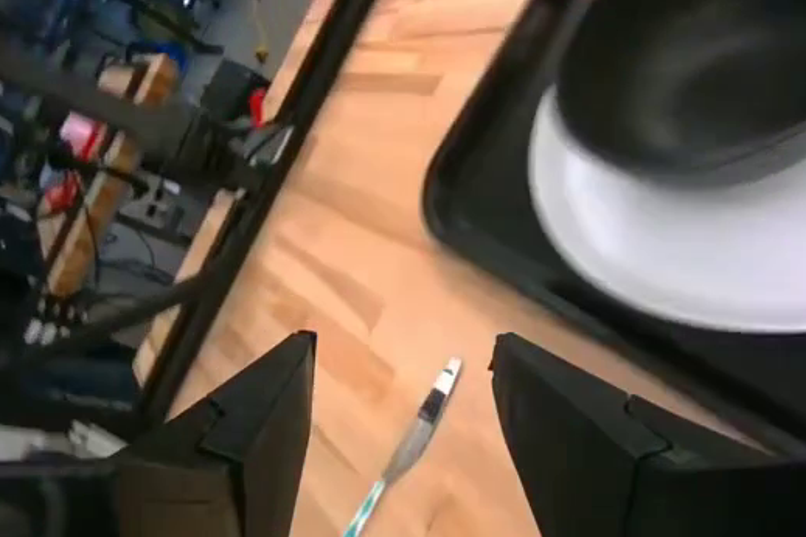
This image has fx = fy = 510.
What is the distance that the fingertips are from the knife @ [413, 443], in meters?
The fingertips are 0.288 meters from the knife @ [413, 443].

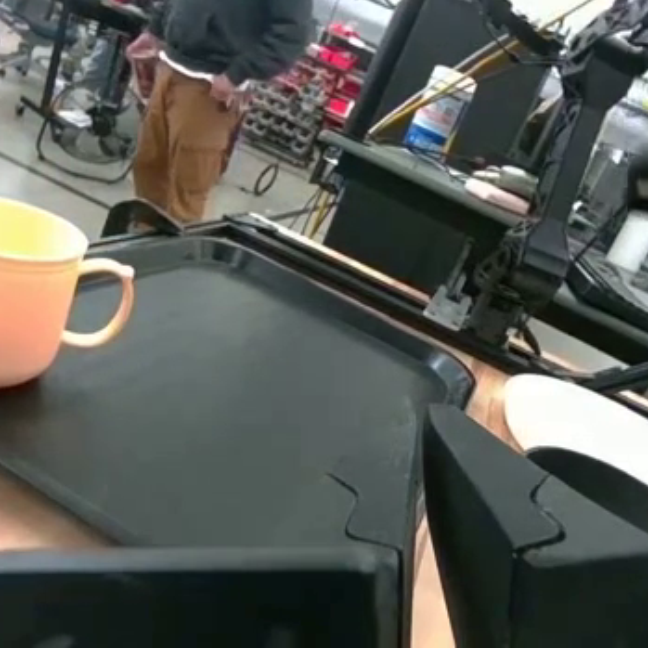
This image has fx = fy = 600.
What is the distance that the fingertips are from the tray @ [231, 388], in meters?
The fingertips are 0.385 meters from the tray @ [231, 388].

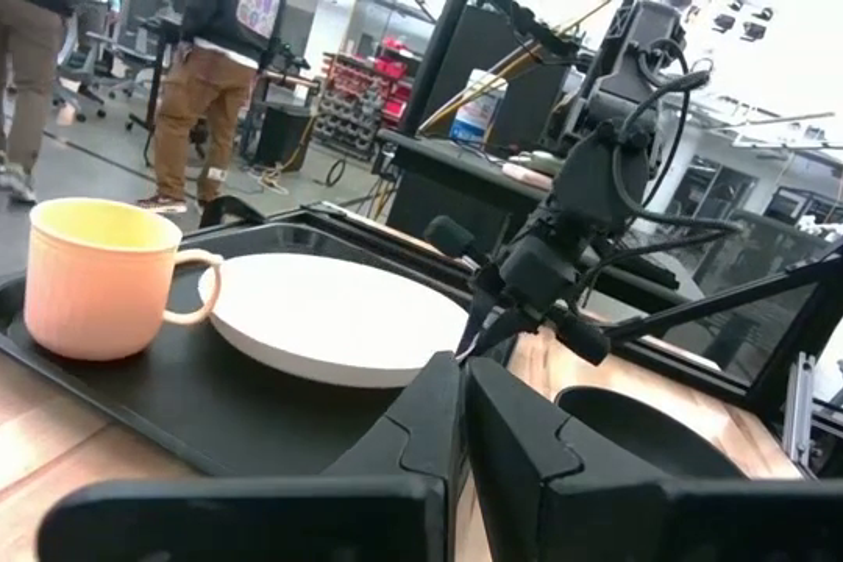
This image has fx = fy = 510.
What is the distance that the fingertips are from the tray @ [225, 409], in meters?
The fingertips are 0.293 meters from the tray @ [225, 409].

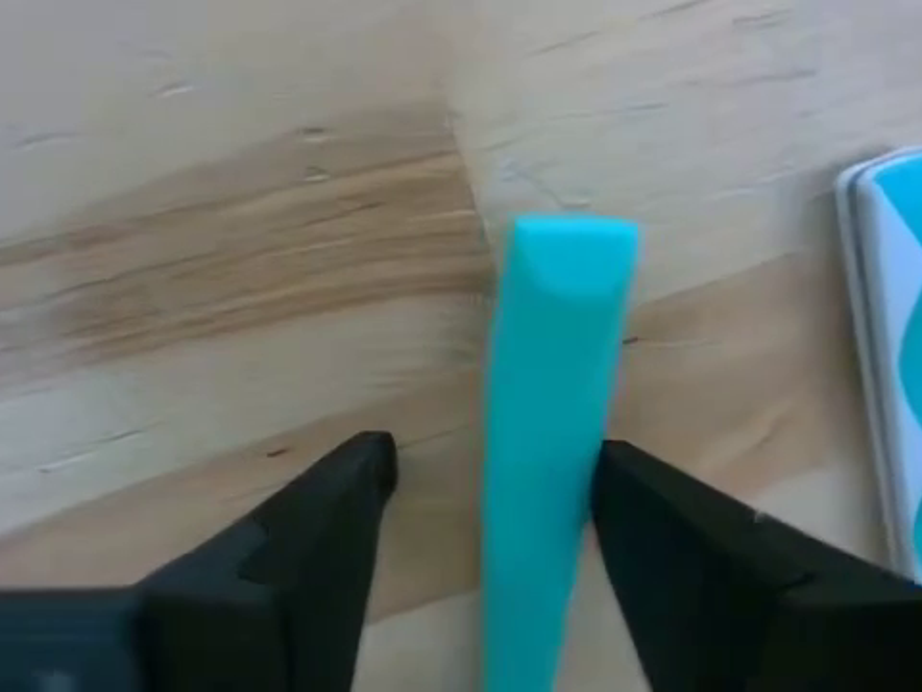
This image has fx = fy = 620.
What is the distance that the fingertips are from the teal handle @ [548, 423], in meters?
The fingertips are 0.015 meters from the teal handle @ [548, 423].

